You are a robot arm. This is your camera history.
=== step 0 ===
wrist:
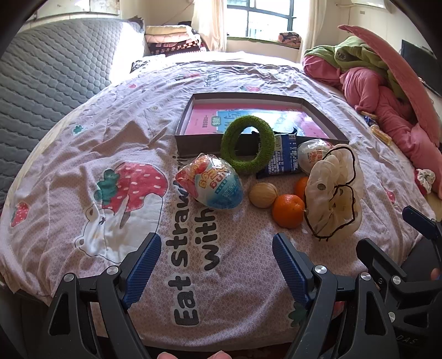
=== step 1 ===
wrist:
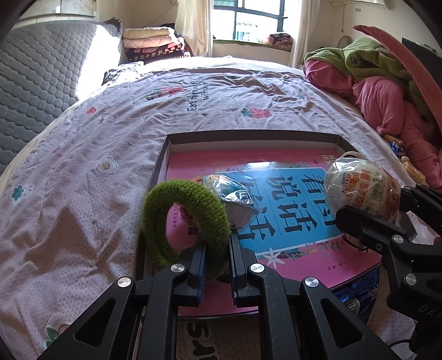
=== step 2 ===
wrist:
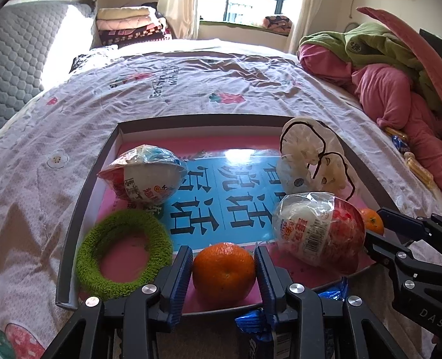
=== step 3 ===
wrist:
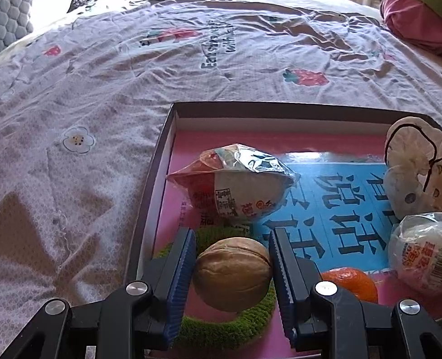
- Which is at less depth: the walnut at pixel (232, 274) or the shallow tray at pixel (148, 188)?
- the walnut
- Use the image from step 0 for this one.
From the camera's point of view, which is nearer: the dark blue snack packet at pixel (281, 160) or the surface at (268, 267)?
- the surface at (268, 267)
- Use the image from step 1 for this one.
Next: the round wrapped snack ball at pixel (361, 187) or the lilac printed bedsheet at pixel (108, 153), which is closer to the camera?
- the round wrapped snack ball
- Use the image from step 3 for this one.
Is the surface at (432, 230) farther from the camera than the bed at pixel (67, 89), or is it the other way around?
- the bed at pixel (67, 89)
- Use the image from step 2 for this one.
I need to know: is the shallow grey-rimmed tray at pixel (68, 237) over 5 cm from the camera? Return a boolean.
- true
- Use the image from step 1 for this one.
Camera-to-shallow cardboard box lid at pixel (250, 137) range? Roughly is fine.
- 26 cm
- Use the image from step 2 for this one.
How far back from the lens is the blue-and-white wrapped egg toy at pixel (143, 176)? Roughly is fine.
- 14 cm
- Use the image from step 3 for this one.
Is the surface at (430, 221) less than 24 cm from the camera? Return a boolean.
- true
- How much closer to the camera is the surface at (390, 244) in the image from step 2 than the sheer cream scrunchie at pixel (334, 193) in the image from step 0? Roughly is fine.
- 6 cm
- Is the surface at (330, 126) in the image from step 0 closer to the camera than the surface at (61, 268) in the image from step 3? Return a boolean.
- false
